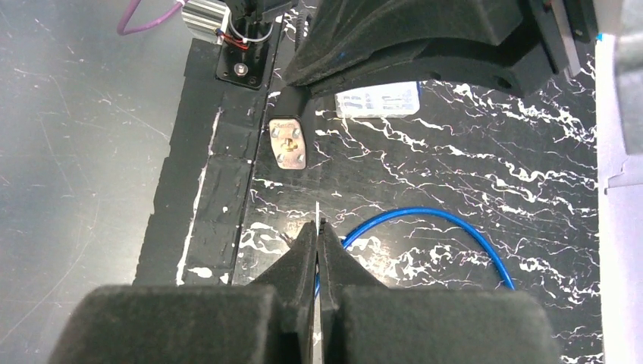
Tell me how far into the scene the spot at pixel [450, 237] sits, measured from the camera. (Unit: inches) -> 22.1 inches
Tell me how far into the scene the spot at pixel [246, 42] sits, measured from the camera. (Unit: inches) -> 19.7 inches
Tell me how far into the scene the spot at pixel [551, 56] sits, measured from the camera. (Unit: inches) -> 4.2 inches
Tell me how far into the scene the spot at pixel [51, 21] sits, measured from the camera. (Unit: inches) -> 17.4 inches
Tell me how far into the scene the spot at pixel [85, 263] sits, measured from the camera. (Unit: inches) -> 16.1 inches
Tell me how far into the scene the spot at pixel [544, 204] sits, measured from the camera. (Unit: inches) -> 25.0 inches
